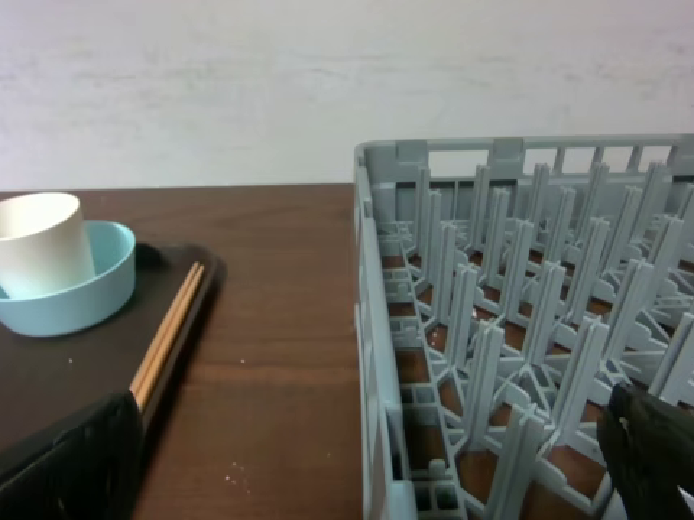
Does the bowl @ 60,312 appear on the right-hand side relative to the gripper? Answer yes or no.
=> no
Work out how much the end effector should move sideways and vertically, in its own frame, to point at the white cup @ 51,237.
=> left by 221 millimetres and down by 52 millimetres
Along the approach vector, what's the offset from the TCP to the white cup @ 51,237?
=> approx. 231 millimetres
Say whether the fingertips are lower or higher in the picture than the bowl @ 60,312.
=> lower
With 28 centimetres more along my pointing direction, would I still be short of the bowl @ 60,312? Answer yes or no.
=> no
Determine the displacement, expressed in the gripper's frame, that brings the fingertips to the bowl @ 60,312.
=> left by 225 millimetres, down by 109 millimetres and forward by 223 millimetres
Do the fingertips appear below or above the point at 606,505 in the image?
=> above
